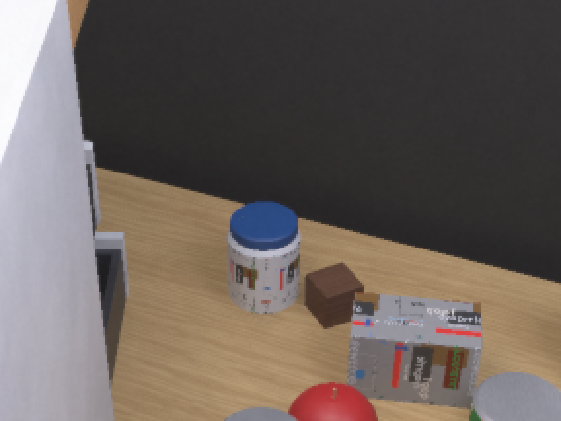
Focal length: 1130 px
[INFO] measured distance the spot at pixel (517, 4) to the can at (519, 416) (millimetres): 396
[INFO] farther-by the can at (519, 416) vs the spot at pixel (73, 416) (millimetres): 233
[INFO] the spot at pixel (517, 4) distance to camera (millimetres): 1132
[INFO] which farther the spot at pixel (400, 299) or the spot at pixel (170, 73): spot at pixel (170, 73)
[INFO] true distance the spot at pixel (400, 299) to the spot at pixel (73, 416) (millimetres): 399
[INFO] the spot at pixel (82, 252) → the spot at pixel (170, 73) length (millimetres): 543
